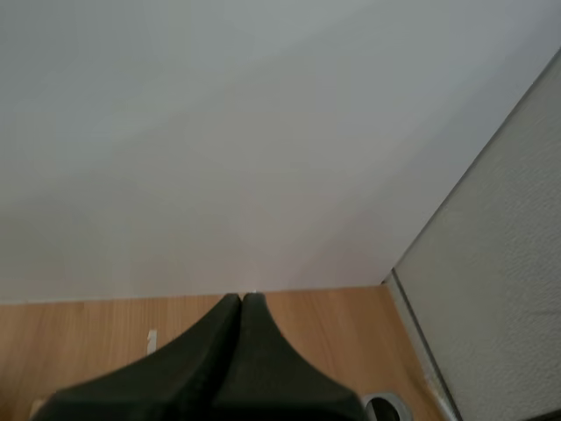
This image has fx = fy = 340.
The photo places the grey panel at <500, 289> at a depth of 422 millimeters.
Relative to the surface at <265, 153>, the surface at <53, 253> is further back by 65 millimeters.
The distance from the surface at <405, 172> to the grey panel at <500, 289> is 188 millimeters.
In camera coordinates, the surface at <24, 287> has a depth of 487 millimeters.
The surface at <370, 301> has a depth from the camera of 639 millimeters.
The camera is separated from the surface at <422, 349> by 569 millimeters.
Compared with the surface at <505, 46>, the surface at <405, 172> is farther from the lens by 113 millimeters.
From the surface at <53, 253> to the surface at <370, 301> it is 518 millimeters.
